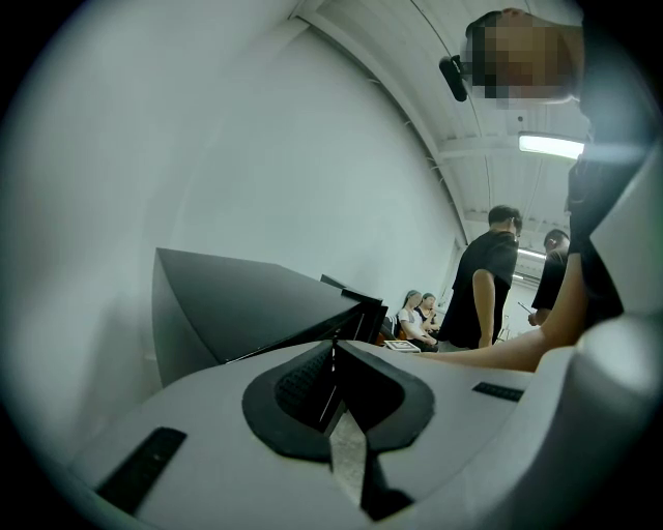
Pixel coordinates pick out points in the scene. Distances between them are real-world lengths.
- Quick check: how far is the point at (x=419, y=237) from the point at (x=404, y=259)?
- 1.2 feet
- depth of the point at (x=439, y=171)
- 5.6 feet
- Depth reading at the point at (x=403, y=289)?
- 5.7 feet
- Find the distance between the point at (x=346, y=187) and the camera.
- 3.2 feet
- Give me the direct distance from the point at (x=403, y=289) to the point at (x=406, y=181).
- 3.9 feet
